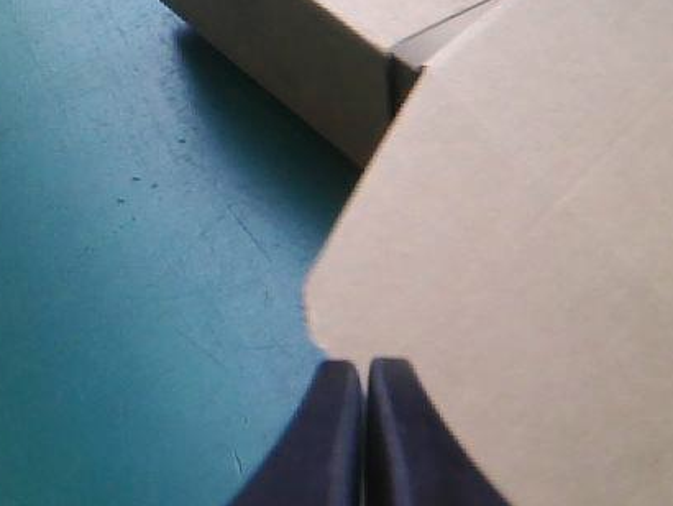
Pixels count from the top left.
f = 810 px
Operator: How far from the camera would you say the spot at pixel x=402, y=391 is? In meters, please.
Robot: 0.106 meters
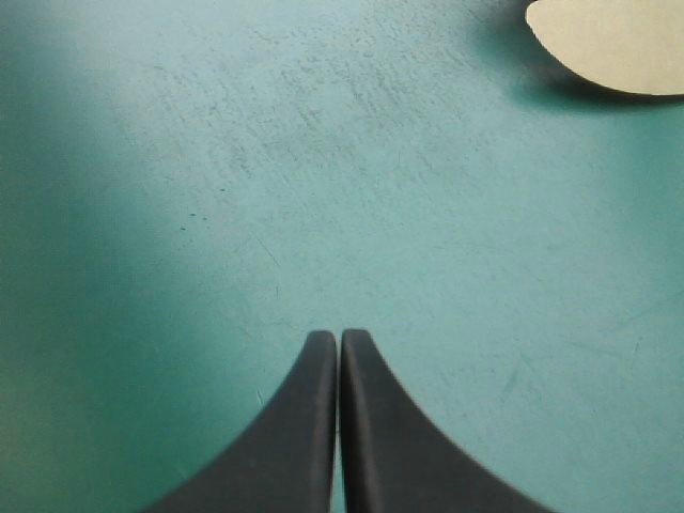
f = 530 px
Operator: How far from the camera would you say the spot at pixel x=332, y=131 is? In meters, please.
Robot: 0.438 meters
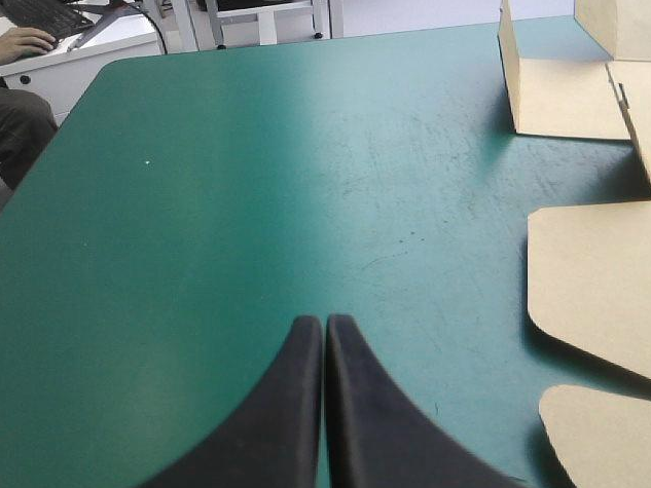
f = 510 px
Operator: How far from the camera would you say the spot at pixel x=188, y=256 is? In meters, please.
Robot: 0.412 meters
